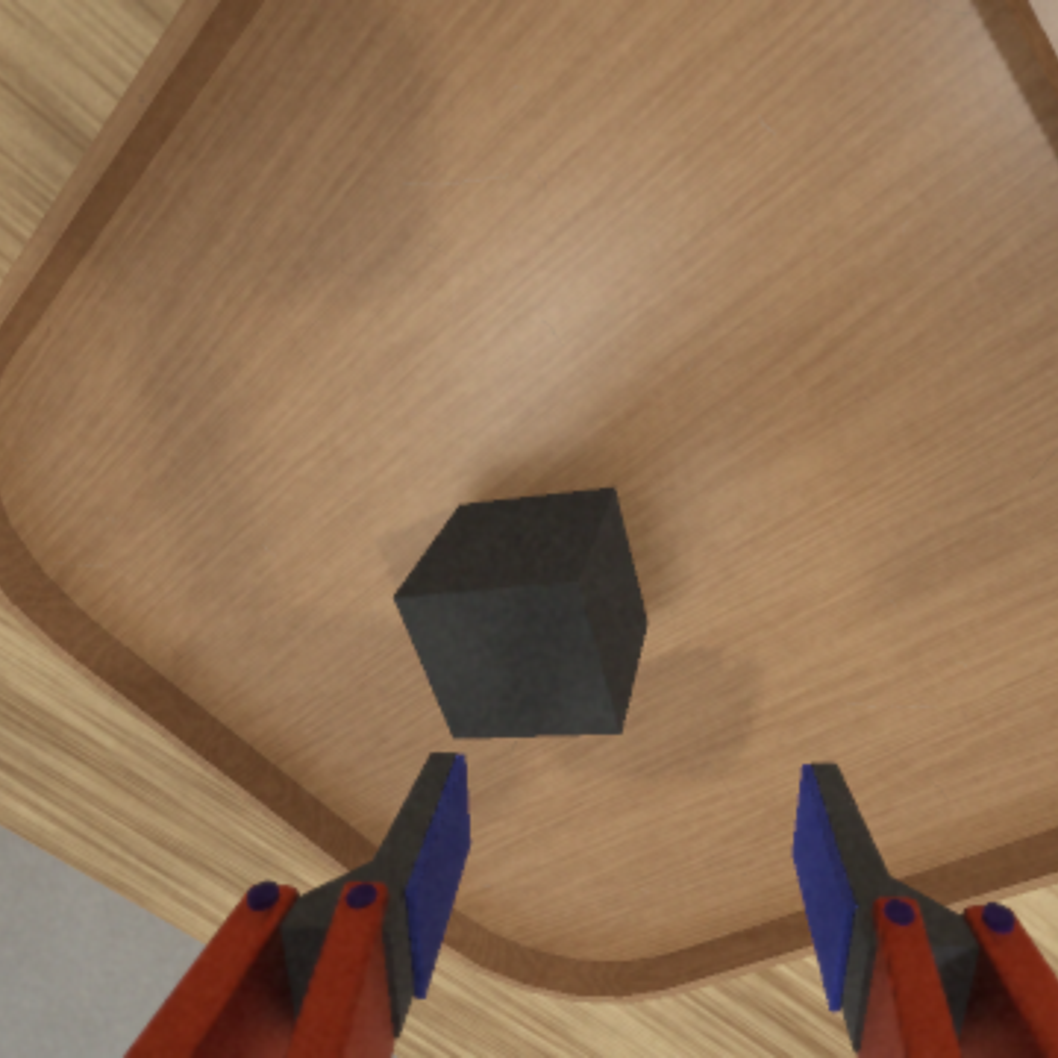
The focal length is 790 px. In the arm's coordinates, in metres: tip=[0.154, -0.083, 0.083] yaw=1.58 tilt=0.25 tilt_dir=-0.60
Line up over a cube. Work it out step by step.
Cube: at (530, 615)
Going straight down, the gripper lands at: (671, 610)
Error right in the image ≈ -0.027 m
Error up in the image ≈ 0.027 m
Image right, in the arm's axes = (cos(yaw), sin(yaw)) = (cos(1.58), sin(1.58)) = (-0.009, 1.000)
Image up, in the arm's axes = (-sin(yaw), cos(yaw)) = (-1.000, -0.009)
Move = error right × image right + error up × image up = -0.027 × (-0.009, 1.000) + 0.027 × (-1.000, -0.009) = (-0.027, -0.027) m
Target = tip + move = (0.154, -0.083) + (-0.027, -0.027) = (0.127, -0.110) m
Distance to move = √((-0.027)² + (-0.027)²) = 0.038 m
Lined up already (within 0.02 m)? 0.038 ≥ 0.02, so no
